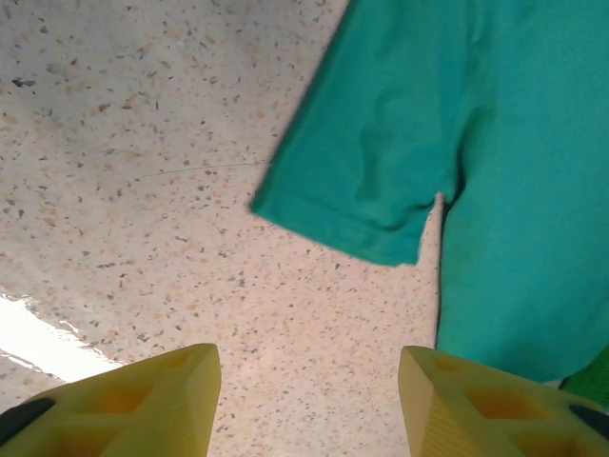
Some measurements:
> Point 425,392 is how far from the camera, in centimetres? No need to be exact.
7 cm
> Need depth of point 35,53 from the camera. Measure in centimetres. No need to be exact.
13 cm
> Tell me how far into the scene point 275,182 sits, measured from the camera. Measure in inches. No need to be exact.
8 in
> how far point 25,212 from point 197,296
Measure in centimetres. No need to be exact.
8 cm
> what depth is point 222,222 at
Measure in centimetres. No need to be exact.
19 cm
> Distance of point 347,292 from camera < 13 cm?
No
